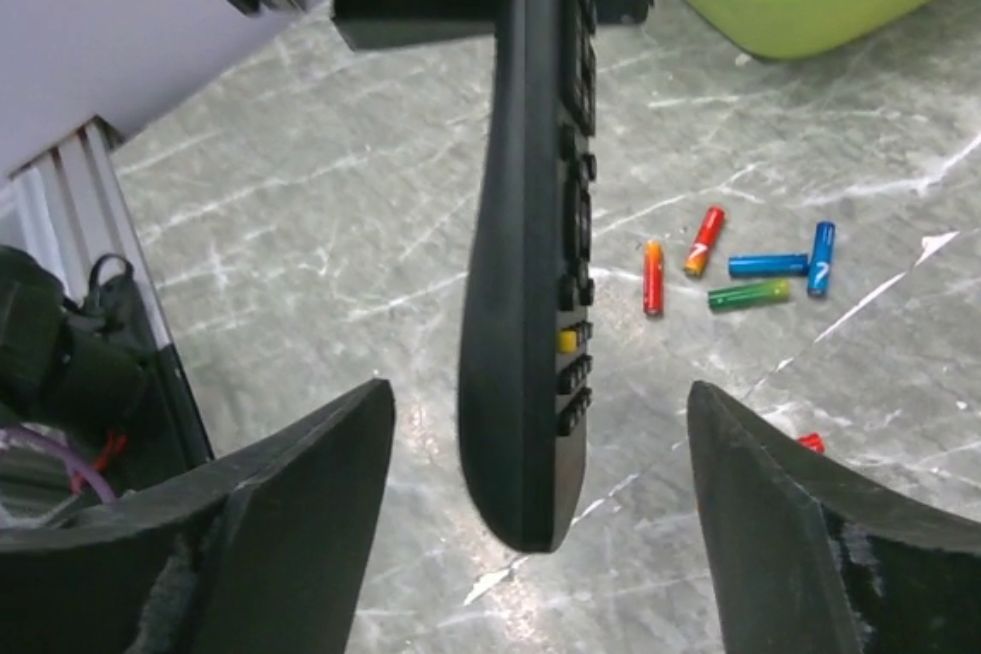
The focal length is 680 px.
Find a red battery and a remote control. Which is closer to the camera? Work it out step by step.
Red battery: at (714, 220), depth ≈ 39.5 cm
Remote control: at (523, 395), depth ≈ 12.1 cm
Comparison: 12.1 < 39.5
Closer: remote control
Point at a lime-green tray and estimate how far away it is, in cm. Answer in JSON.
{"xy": [779, 19], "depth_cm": 38.7}
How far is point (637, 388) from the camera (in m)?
0.375
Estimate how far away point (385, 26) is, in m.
0.167
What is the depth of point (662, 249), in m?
0.406
